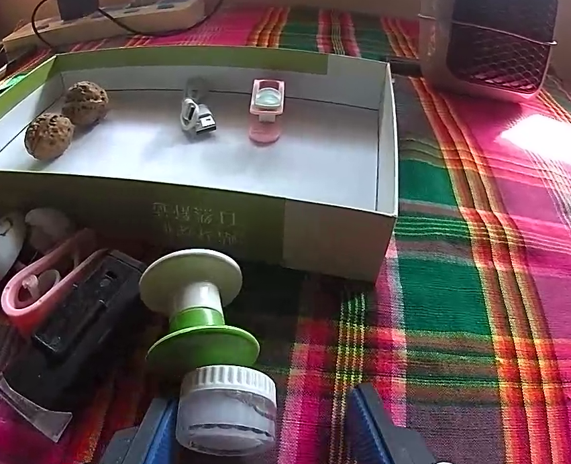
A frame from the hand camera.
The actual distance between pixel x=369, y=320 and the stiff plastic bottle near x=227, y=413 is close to 2.7 inches.
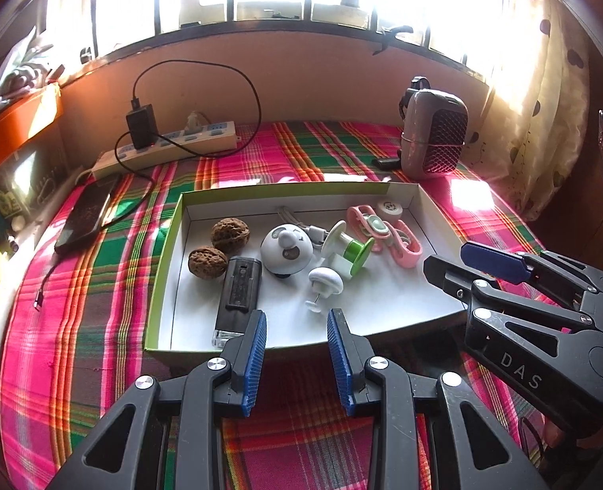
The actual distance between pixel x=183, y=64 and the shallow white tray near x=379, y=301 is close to 19.1 inches.
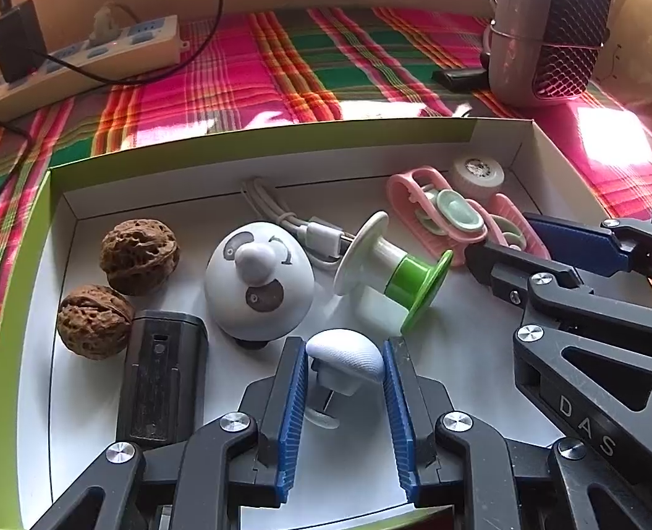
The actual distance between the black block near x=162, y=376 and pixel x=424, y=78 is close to 10.6 inches.
